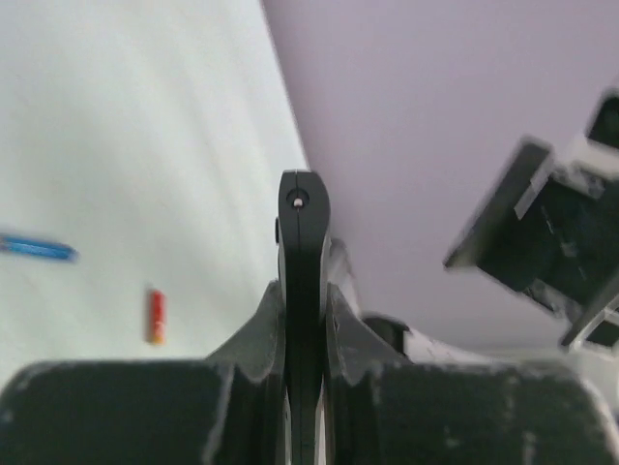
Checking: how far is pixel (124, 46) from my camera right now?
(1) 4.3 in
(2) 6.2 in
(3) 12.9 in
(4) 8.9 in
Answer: (3) 12.9 in
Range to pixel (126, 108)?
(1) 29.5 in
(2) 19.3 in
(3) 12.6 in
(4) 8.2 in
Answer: (3) 12.6 in
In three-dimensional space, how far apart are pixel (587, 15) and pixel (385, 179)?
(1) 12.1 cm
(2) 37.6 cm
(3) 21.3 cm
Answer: (2) 37.6 cm
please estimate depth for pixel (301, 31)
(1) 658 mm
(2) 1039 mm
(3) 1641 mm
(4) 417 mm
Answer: (1) 658 mm
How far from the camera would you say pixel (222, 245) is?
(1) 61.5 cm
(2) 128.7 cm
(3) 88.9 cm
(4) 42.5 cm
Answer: (4) 42.5 cm
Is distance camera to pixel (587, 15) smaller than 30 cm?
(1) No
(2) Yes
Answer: (1) No
